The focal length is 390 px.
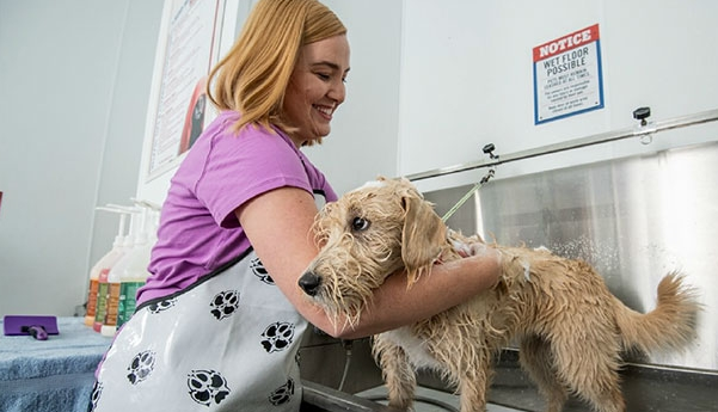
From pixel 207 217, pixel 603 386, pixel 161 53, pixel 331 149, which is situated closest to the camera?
pixel 207 217

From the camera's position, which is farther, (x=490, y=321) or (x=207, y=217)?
(x=490, y=321)

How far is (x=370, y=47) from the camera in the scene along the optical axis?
1.72m

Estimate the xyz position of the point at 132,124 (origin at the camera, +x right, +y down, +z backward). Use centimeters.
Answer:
(-154, -55, -263)

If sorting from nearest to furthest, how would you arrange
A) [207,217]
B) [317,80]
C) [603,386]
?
[207,217] < [317,80] < [603,386]

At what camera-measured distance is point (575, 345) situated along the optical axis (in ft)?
2.82

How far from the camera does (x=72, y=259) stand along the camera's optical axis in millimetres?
2311

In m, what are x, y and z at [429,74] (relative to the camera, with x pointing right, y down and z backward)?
(0.32, -0.59, -1.74)

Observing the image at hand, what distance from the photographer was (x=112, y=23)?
261cm

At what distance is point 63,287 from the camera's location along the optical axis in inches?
89.8

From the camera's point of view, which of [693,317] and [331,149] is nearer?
[693,317]

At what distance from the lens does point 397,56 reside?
6.08 ft

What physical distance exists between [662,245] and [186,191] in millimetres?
1116

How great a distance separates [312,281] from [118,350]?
325 millimetres

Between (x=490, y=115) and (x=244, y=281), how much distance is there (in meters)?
1.19

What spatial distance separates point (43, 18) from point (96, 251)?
56.0 inches

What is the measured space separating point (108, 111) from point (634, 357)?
9.81 ft

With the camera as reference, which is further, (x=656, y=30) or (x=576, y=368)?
(x=656, y=30)

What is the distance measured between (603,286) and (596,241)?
0.17 meters

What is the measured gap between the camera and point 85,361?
878 millimetres

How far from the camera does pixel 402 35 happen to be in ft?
6.18

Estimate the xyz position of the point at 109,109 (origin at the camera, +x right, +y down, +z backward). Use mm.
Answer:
(-1639, -635, -2549)

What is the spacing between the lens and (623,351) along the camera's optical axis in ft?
3.20
